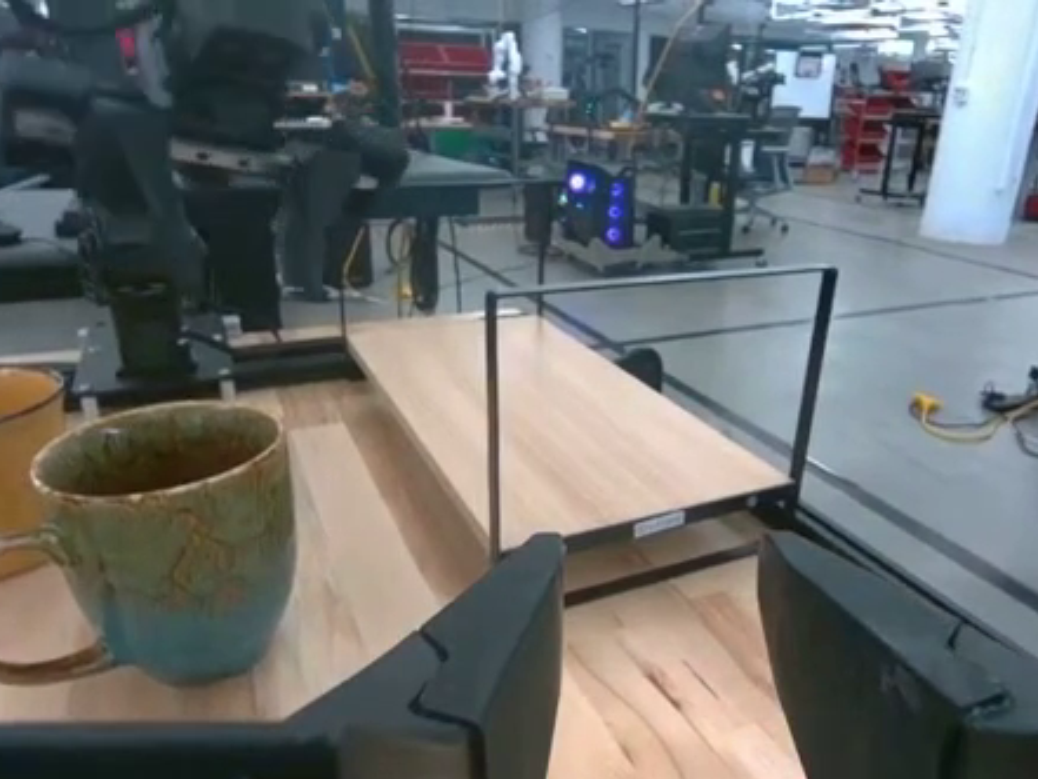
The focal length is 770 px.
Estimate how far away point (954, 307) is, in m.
4.508
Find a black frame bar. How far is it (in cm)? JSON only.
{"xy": [782, 495], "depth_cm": 48.7}
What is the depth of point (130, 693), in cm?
35.7
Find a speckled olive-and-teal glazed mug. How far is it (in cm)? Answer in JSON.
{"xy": [170, 542], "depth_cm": 31.0}
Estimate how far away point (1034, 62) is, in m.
4.894
